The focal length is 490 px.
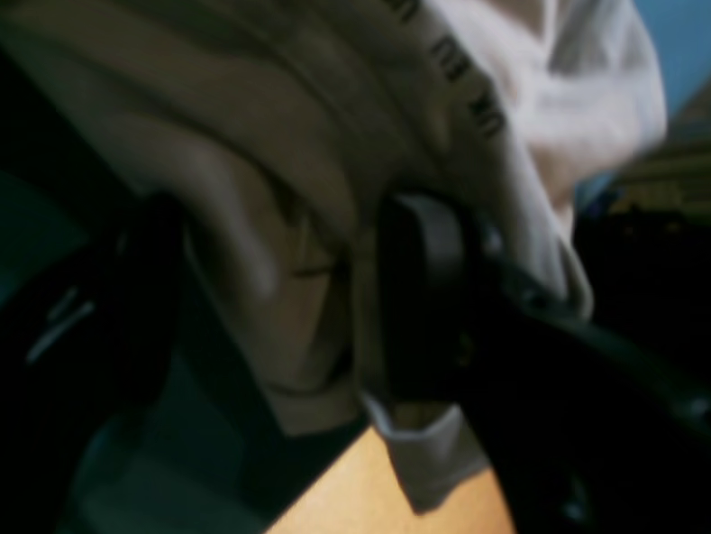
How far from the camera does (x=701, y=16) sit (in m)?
0.38

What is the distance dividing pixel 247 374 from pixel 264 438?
0.068 ft

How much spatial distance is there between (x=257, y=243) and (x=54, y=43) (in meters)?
0.06

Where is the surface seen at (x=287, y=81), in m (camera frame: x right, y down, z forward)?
(-0.015, -0.039, 0.101)

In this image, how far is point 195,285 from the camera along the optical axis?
121 mm

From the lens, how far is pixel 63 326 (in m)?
0.07

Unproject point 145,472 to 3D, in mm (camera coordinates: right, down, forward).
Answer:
(-53, 52, 118)

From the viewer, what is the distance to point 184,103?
96 millimetres

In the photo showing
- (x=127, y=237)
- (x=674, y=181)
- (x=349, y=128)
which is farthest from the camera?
(x=674, y=181)

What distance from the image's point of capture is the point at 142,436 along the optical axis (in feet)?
0.39

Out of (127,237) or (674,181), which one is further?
(674,181)

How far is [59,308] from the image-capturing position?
0.228 feet

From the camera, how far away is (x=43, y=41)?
0.09m

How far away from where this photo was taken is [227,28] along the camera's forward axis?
3.73 inches

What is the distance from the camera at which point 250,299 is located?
0.364ft

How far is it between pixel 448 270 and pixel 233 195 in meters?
0.05

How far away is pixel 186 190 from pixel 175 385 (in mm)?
54

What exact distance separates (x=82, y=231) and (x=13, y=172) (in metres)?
0.02

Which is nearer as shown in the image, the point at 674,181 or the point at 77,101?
the point at 77,101

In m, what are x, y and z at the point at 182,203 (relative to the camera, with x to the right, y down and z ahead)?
(-0.037, -0.014, 0.101)

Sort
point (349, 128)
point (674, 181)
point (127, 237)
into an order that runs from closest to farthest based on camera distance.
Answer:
point (127, 237), point (349, 128), point (674, 181)

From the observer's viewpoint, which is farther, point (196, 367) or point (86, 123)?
point (196, 367)

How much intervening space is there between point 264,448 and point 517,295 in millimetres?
95
